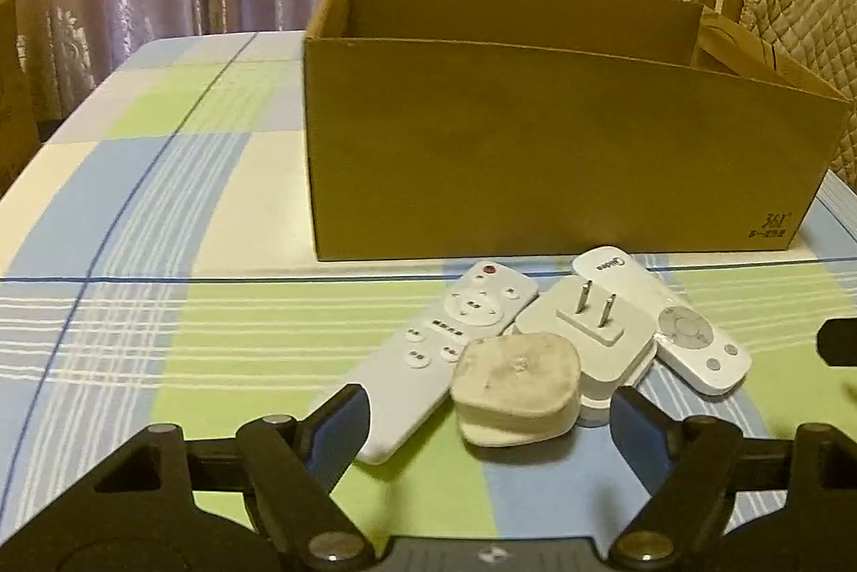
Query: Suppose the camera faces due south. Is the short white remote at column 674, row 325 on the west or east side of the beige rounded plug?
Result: West
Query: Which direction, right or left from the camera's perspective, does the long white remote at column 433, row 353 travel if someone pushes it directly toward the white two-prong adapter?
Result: Right
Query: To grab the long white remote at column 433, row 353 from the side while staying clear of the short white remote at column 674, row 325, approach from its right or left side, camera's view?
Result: Left
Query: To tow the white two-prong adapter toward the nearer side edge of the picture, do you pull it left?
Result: No
